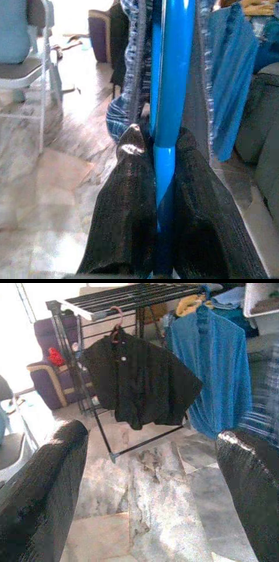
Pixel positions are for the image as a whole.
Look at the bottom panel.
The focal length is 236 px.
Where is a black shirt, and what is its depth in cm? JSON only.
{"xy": [137, 384], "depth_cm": 86.6}
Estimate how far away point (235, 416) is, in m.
0.968
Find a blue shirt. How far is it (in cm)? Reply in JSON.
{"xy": [212, 370], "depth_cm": 95.1}
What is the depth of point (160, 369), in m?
0.841
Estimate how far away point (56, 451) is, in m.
0.072
